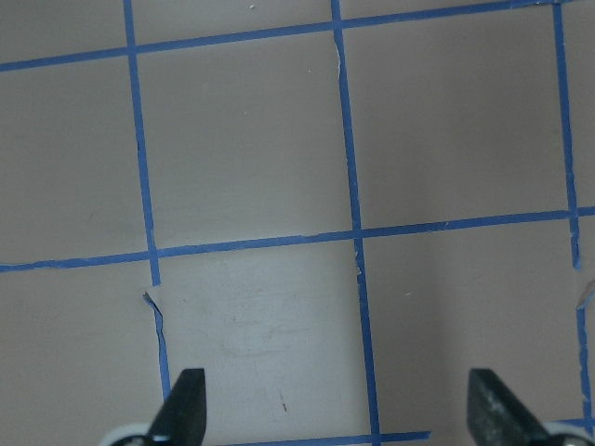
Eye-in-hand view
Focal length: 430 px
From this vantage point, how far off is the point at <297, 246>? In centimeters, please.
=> 49.6 cm
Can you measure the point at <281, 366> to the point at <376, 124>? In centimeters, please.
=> 30.1 cm
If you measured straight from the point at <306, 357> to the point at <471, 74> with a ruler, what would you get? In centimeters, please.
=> 37.2 cm
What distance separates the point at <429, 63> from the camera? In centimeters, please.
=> 48.2 cm
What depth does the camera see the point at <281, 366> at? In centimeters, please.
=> 50.3 cm
